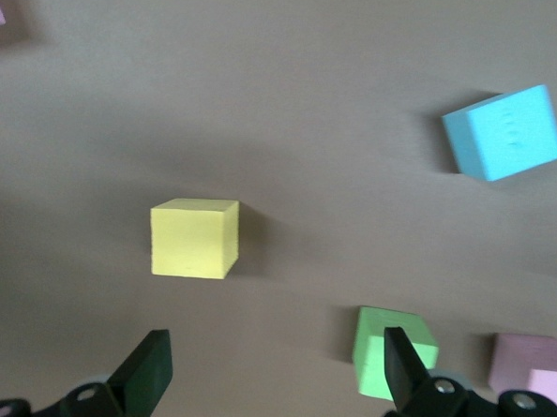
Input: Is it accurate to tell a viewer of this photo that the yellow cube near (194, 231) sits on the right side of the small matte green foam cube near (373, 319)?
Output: No.
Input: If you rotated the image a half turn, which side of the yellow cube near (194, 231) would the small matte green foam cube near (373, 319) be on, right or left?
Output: Left.
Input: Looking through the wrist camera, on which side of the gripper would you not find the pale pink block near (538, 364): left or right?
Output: Left.
